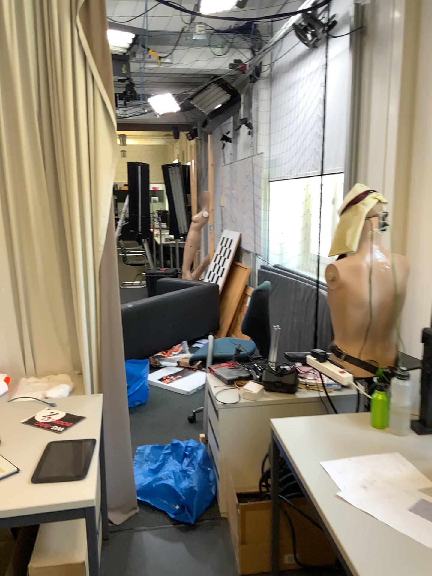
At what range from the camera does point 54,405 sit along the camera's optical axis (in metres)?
2.04

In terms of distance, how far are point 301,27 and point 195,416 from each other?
2688 mm

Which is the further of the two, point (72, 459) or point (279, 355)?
point (279, 355)

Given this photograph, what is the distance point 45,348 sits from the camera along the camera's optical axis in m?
2.50

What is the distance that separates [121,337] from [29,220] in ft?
7.16

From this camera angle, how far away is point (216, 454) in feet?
7.82

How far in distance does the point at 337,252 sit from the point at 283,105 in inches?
97.8

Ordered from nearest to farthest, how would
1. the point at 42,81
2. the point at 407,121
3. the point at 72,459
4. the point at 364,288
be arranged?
the point at 72,459 → the point at 364,288 → the point at 42,81 → the point at 407,121

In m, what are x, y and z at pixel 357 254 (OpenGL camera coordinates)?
(0.61, 0.12, -2.03)

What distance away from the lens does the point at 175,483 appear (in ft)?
8.18

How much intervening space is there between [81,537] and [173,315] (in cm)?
333

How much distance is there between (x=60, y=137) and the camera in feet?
7.25

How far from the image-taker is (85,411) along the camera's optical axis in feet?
6.41

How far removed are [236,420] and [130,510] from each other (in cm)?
73

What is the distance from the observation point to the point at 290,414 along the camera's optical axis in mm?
2445

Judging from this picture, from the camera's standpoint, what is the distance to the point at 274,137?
14.4 ft

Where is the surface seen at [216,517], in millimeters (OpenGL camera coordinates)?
(5, -1194, -2424)

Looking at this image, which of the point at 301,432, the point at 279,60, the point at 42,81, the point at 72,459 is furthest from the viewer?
the point at 279,60

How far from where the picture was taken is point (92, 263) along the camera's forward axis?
2244mm

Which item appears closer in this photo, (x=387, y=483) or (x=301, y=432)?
(x=387, y=483)

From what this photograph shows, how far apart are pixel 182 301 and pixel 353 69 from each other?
2.83m

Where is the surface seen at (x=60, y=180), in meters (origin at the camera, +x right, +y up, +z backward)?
(-0.74, 0.49, -2.30)

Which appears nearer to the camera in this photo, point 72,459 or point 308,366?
point 72,459
